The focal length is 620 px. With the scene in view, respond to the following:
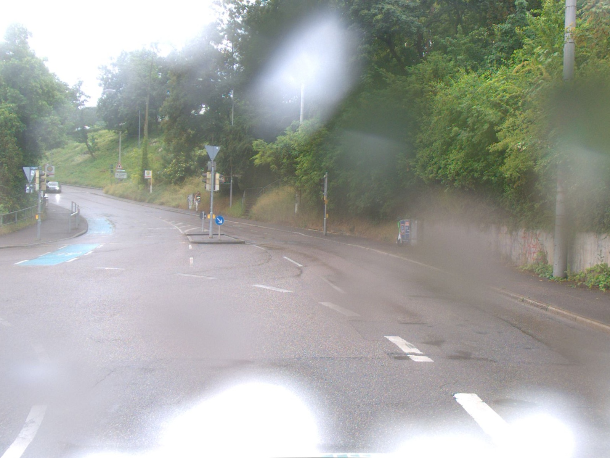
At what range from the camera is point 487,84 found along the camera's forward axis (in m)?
18.3

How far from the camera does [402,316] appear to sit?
9.99 m

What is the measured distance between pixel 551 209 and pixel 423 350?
35.1 ft

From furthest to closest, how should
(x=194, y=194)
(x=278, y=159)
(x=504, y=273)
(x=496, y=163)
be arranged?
(x=194, y=194) > (x=278, y=159) > (x=496, y=163) > (x=504, y=273)

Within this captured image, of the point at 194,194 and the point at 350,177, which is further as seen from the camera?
the point at 194,194

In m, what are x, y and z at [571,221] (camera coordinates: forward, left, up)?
(15.27, -6.68, 0.17)

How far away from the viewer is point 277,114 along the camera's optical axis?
5237cm

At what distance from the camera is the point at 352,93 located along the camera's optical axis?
1258 inches

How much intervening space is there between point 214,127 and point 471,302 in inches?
1757

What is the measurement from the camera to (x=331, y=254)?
75.3 ft

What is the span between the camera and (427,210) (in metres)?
26.0

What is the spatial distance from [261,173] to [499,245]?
36289mm

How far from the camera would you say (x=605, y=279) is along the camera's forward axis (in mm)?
13172

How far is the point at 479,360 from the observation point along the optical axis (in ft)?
23.0

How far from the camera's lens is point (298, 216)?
1637 inches

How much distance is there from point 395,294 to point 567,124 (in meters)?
5.38

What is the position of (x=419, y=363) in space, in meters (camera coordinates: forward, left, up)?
(6.75, -1.26, -1.41)

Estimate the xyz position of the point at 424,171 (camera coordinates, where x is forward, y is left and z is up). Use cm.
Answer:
(2240, -437, 199)

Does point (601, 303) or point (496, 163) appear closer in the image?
point (601, 303)

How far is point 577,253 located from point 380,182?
51.7 ft

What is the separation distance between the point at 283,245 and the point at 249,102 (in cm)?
3407

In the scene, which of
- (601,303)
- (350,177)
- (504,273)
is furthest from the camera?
(350,177)

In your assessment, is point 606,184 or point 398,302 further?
point 606,184
